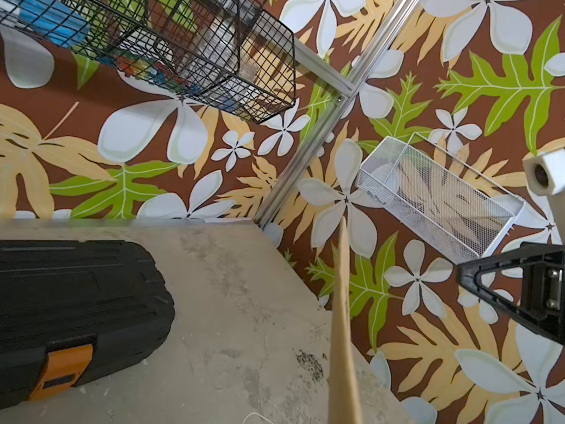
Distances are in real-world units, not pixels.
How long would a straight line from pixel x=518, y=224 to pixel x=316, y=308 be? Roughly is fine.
406 mm.

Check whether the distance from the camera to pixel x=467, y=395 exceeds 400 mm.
Yes.

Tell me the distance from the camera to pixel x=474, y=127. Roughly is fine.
643 mm.

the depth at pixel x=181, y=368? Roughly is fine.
477 mm.

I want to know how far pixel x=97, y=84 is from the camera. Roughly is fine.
484 mm.

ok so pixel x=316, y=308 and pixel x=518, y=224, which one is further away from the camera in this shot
Pixel x=316, y=308.

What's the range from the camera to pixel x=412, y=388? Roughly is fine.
718 mm.

